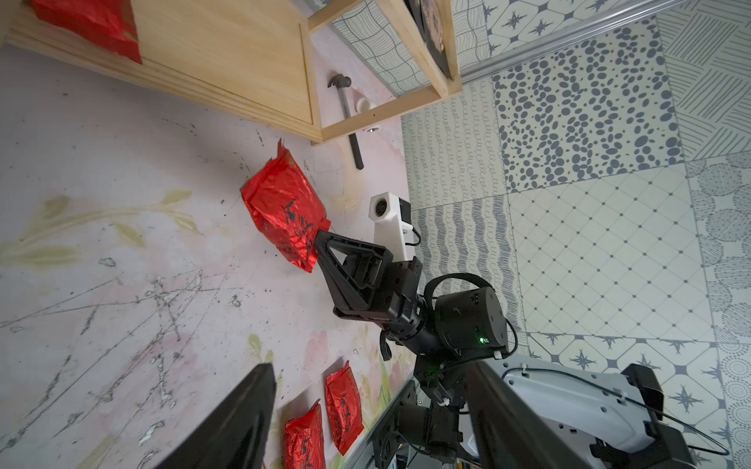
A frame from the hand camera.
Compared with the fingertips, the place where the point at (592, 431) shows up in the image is lower.
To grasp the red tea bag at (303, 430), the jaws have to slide left.
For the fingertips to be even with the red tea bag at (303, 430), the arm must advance 113 mm.
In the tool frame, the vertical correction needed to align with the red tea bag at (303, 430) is 250 mm down.
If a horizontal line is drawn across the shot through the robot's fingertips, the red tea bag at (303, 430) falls below it.
